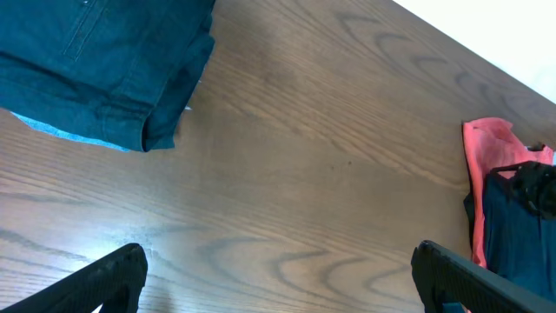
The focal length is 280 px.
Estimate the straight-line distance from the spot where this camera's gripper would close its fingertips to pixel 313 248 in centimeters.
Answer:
41.0

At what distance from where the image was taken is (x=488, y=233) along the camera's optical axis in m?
0.615

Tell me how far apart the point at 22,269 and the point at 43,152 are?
141mm

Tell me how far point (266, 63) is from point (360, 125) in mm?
212

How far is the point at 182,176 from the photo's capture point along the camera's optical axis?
411 millimetres

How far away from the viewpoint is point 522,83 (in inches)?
29.54

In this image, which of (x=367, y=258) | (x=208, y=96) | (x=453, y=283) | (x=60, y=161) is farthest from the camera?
(x=367, y=258)

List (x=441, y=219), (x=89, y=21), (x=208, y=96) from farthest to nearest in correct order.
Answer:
(x=441, y=219), (x=208, y=96), (x=89, y=21)

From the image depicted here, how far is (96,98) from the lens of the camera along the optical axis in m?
0.311

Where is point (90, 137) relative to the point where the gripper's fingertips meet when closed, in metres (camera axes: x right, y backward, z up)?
(-0.204, -0.207, 0.054)

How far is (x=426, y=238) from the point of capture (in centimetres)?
58.2

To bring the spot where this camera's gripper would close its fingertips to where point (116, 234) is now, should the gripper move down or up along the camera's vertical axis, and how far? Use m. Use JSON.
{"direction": "down", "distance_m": 0.070}

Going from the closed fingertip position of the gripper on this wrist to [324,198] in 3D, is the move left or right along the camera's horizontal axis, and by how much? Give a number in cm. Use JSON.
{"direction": "right", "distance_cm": 7.9}

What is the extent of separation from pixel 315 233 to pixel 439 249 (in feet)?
1.370

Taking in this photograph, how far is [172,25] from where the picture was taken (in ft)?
1.115

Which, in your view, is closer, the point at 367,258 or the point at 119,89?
the point at 119,89

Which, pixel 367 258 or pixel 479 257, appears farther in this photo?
pixel 479 257

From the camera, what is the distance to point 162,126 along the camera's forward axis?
35.0cm

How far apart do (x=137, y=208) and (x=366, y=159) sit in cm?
39.6

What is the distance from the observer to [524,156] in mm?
685

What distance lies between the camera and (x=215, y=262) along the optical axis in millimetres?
420

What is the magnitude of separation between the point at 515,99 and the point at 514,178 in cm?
31.9

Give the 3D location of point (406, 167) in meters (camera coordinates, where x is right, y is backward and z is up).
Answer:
(0.257, -0.574, -0.021)

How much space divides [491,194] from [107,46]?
0.770m

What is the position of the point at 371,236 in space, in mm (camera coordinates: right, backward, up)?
(172, -530, -149)

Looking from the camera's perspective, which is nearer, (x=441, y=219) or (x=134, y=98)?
(x=134, y=98)

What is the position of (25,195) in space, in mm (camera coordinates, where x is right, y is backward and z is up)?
(-311, -341, -47)
